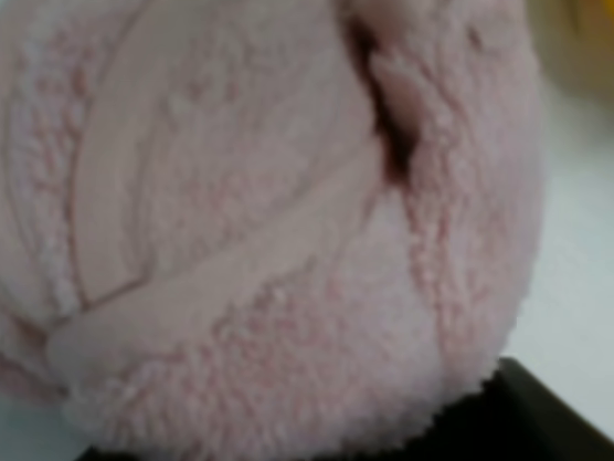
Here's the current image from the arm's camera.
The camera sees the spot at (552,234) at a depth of 0.126m.
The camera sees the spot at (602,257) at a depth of 0.129m.
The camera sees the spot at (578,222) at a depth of 0.126m.
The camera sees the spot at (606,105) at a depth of 0.123m.
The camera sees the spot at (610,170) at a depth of 0.125m.
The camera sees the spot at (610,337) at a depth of 0.133m.
